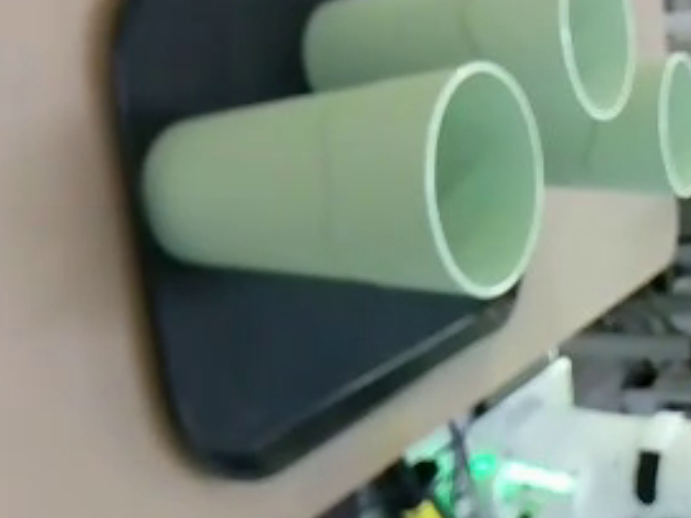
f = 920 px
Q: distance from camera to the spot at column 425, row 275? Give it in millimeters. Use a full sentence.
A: The spot at column 425, row 275 has a depth from the camera of 328mm.
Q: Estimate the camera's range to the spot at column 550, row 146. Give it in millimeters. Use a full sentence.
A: The spot at column 550, row 146 has a depth from the camera of 466mm.
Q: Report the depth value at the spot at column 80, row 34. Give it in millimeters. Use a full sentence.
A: The z-distance from the camera to the spot at column 80, row 34 is 381mm.
